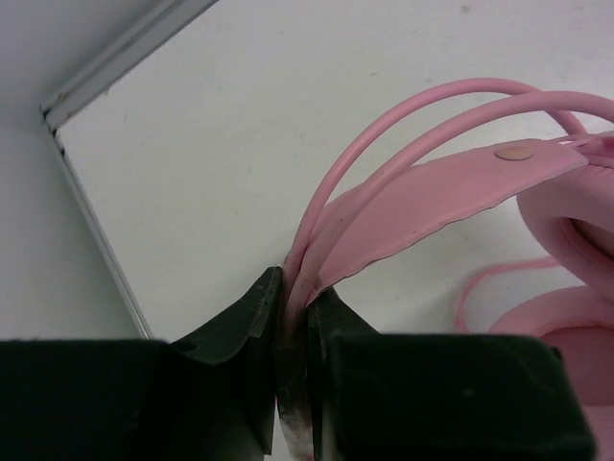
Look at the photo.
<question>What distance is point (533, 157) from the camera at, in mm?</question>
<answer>About 126 millimeters</answer>
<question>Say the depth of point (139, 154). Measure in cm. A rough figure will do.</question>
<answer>About 45 centimeters</answer>
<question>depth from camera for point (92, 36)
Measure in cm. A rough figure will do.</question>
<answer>About 46 centimeters</answer>
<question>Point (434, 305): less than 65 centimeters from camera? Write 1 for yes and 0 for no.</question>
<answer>1</answer>
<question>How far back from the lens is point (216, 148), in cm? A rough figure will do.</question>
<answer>About 42 centimeters</answer>
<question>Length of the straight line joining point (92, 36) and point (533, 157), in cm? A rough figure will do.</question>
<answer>About 52 centimeters</answer>
